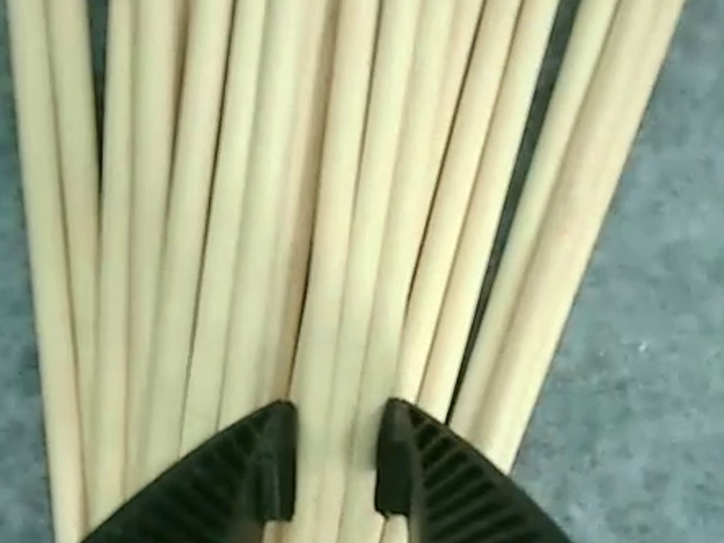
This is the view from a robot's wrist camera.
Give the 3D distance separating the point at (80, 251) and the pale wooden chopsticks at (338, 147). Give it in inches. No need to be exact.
2
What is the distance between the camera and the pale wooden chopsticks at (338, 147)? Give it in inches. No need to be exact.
5
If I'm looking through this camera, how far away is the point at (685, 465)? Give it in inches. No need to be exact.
5
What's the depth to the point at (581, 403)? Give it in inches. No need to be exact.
5
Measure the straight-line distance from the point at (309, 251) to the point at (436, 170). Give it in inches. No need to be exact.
1
